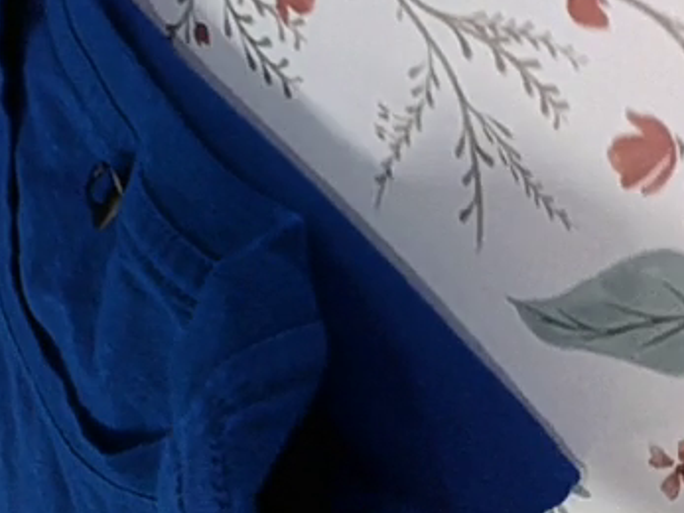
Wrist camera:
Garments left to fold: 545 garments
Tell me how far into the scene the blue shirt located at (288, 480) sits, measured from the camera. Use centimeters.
12.4 cm or so.
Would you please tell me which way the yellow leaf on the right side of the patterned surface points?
The leaf on the right is actually grey-green rather than yellow, and its tip points to the left.
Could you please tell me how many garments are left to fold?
There are 545 garments left to fold.
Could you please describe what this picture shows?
A crumpled blue garment lies beside a flat, dark blue piece with a straight edge, on a white surface printed with reddish flowers, grey sprigs and a large leaf.
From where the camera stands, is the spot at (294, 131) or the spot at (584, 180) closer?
The spot at (584, 180) is nearer the lens.
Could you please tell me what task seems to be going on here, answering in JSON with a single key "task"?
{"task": "handling or folding a garment"}
